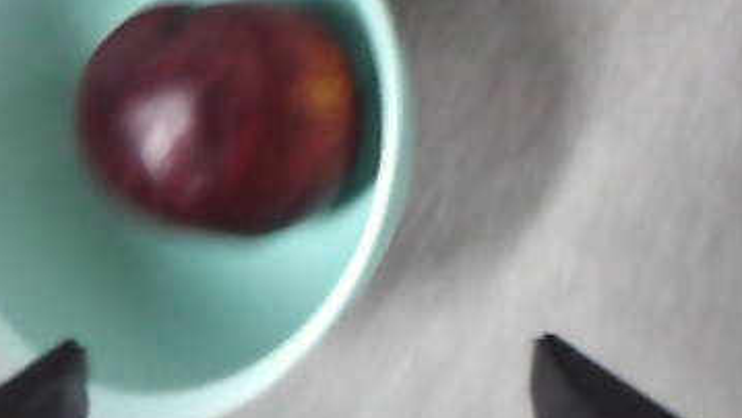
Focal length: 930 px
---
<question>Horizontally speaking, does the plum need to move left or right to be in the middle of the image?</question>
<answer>right</answer>
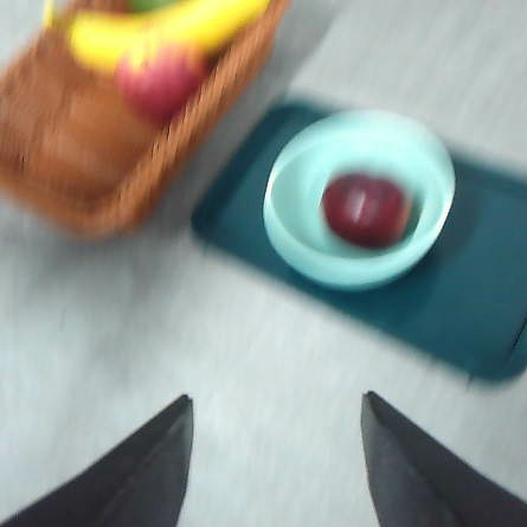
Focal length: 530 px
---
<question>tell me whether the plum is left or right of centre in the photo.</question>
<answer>right</answer>
